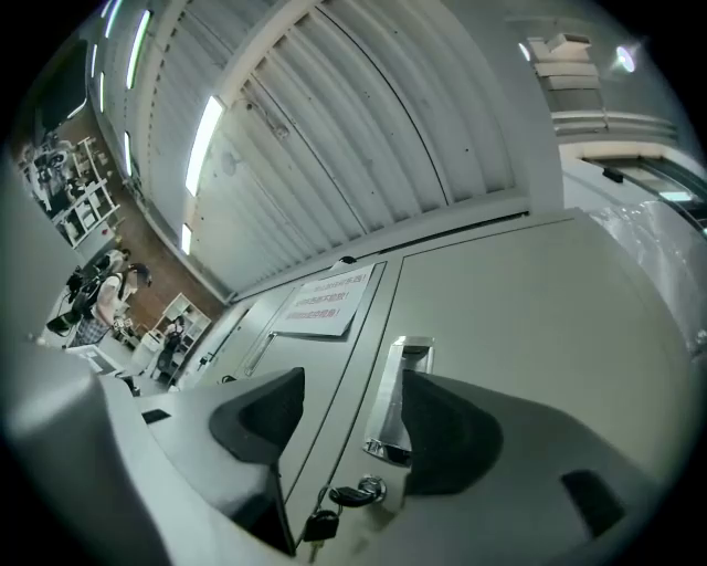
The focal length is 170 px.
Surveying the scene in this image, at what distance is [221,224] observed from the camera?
7.089 ft

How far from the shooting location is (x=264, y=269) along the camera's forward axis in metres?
2.596

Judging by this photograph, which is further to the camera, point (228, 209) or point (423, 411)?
point (228, 209)

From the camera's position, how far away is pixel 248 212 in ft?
5.911

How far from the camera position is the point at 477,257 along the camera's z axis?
176 mm

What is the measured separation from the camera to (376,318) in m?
0.203

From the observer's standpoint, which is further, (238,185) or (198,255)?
(198,255)

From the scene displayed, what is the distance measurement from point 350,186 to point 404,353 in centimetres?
139.7

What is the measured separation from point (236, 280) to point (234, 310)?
70.9 cm

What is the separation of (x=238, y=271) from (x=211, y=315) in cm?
183.6

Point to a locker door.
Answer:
(530,331)

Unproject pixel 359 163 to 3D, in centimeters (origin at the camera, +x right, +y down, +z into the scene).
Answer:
(5.2, -92.6, 107.7)

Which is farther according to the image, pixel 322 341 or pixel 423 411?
pixel 322 341

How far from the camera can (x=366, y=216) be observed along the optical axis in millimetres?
1380

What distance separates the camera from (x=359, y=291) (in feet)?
0.868

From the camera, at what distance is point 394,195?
1.169 m

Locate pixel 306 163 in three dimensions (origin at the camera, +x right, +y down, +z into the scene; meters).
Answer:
(-0.384, -1.035, 1.180)

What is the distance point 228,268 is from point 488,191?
168.24 inches
